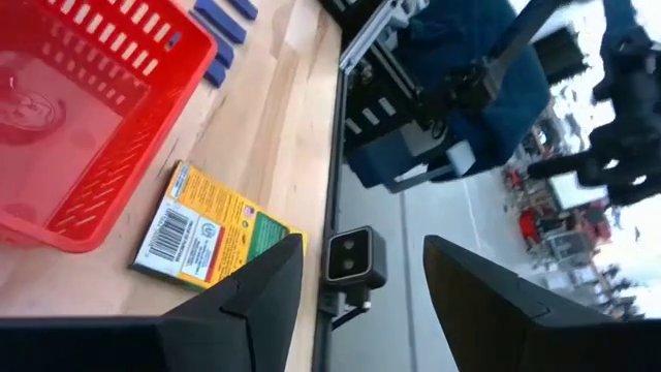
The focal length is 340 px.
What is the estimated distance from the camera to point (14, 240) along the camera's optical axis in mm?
141

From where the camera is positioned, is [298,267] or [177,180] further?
[177,180]

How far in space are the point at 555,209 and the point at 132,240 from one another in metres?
4.46

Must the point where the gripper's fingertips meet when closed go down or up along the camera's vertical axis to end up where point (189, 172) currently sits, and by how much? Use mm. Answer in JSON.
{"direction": "up", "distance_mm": 30}

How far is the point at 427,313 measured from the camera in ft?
7.17

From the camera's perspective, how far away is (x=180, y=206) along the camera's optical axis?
8.04 inches

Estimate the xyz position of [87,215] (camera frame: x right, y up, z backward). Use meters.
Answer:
(-0.103, -0.011, -0.139)

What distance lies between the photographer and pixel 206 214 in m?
0.22

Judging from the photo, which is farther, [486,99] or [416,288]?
[416,288]

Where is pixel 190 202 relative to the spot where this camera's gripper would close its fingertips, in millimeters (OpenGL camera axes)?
(-101, 11, -102)

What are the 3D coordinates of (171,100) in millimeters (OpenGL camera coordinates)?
(-86, 47, -177)

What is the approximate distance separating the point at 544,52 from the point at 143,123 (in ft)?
10.03

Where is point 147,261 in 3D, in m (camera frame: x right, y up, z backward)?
(-0.100, -0.039, -0.179)

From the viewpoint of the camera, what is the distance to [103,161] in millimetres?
179

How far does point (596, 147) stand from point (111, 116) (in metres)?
0.53

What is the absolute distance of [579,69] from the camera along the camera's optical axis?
2448 mm

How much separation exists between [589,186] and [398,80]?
360 mm

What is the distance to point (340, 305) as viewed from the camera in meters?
0.30

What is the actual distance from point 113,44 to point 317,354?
0.26 metres

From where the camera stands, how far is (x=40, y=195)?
0.16m

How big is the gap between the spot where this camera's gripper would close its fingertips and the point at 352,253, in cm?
18.3

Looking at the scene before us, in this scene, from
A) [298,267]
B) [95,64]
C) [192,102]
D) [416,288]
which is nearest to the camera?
[298,267]

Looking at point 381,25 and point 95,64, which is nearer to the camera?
point 95,64

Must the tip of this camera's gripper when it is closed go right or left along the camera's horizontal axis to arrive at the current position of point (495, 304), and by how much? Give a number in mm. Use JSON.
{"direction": "right", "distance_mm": 23}

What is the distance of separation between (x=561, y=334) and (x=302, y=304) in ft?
0.79

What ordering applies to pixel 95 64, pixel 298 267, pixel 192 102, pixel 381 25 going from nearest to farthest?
pixel 298 267 < pixel 95 64 < pixel 192 102 < pixel 381 25

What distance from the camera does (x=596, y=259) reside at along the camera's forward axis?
11.442 feet
